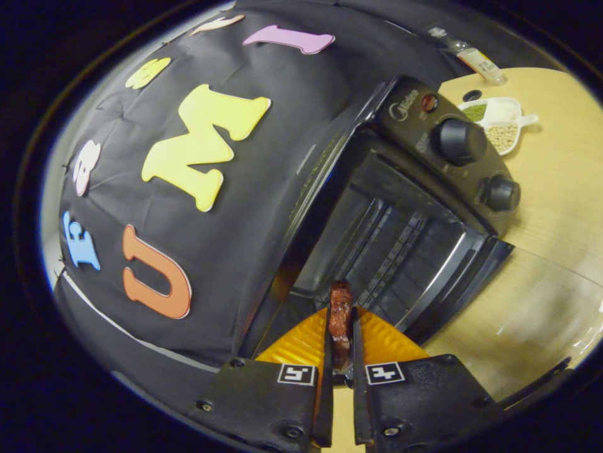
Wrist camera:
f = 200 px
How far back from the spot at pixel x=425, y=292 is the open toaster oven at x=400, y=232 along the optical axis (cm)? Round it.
8cm.
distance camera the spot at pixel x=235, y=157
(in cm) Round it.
49cm.
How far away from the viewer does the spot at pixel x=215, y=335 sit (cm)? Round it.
55cm.
